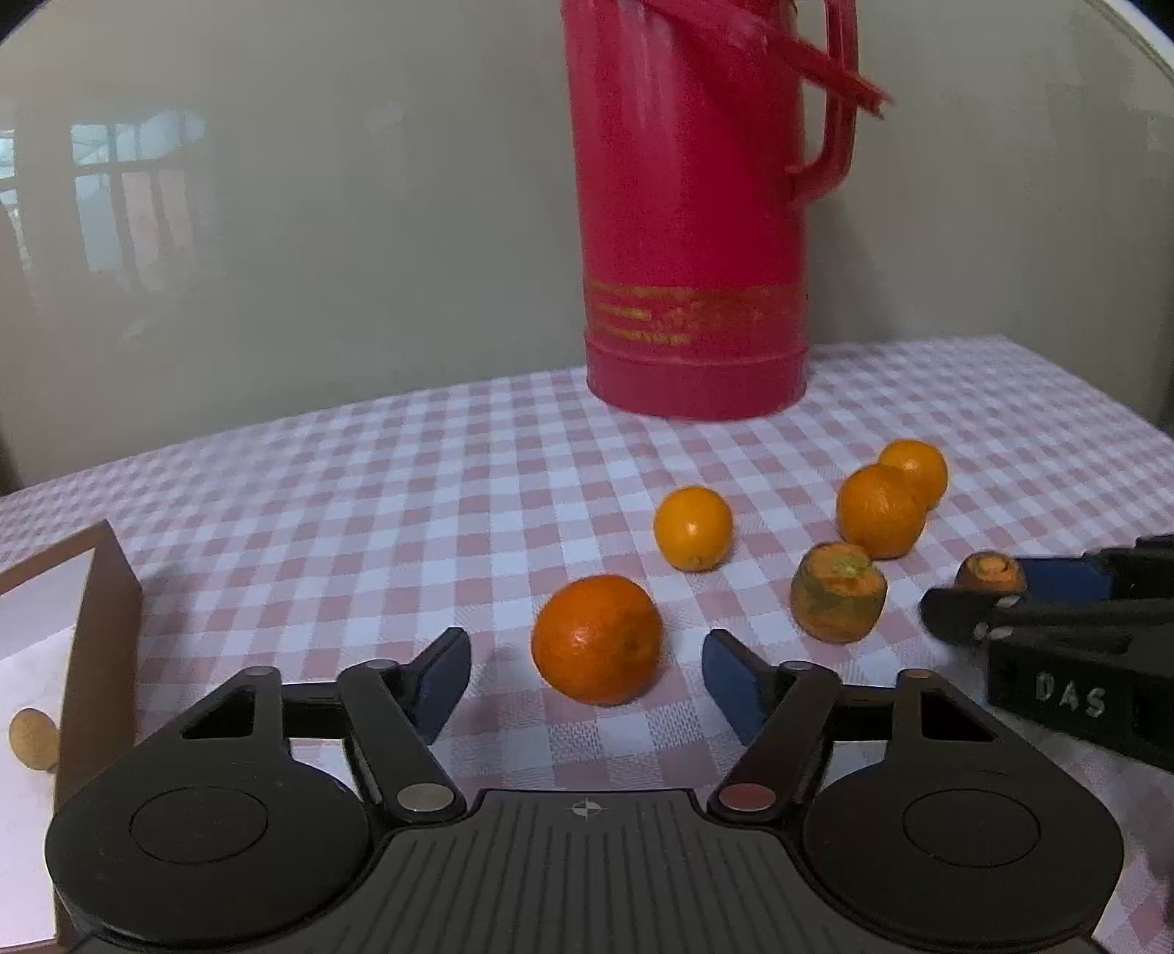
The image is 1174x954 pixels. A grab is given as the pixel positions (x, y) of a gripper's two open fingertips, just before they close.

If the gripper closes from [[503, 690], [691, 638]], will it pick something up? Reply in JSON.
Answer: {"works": true}

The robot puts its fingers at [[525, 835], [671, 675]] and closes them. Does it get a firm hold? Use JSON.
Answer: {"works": false, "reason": "finger_hits_object"}

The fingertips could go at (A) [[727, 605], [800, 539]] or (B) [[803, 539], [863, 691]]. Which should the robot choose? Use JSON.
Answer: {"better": "B", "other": "misses"}

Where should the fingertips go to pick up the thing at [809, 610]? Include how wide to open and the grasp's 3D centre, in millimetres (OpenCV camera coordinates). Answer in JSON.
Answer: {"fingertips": [[748, 621], [903, 591]], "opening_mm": 65, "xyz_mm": [87, 35, 179]}

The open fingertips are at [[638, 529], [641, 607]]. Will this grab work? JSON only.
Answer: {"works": false, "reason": "slips"}

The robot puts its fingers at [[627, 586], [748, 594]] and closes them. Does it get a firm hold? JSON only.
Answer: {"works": false, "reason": "misses"}

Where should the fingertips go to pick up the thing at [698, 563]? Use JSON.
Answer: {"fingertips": [[637, 543], [748, 550]]}

